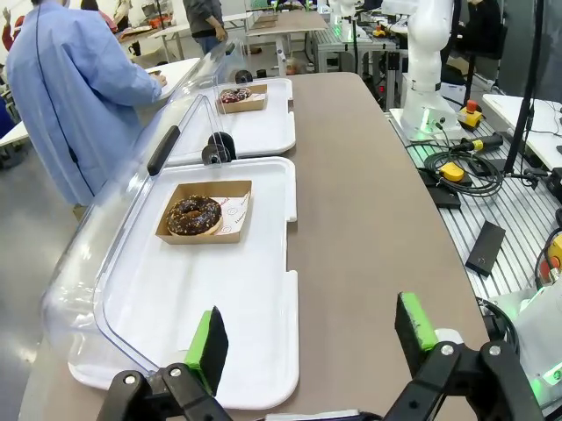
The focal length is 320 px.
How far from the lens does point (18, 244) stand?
71.73 inches

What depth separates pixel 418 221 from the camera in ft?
1.603

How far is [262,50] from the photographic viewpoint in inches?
132.99

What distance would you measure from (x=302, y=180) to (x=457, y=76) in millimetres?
2173

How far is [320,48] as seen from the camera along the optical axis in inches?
84.22

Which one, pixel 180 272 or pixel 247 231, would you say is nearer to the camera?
pixel 180 272

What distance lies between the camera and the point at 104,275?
228 mm

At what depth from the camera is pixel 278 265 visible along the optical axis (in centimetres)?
44.2

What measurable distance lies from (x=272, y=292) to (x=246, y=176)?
26.9cm

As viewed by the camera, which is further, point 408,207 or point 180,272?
point 408,207

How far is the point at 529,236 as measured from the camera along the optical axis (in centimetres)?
59.9

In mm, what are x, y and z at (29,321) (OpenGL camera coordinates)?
(-1443, -613, -1349)

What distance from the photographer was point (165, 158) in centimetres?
33.6

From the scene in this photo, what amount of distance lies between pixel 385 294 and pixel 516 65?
338.3 cm

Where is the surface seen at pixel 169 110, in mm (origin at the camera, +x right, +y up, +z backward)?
(-174, 165, -460)

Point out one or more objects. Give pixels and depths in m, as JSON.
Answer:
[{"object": "chocolate donut", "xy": [194, 215], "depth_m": 0.507}]

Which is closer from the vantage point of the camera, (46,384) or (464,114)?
(46,384)

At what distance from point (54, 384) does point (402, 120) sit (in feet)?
3.766
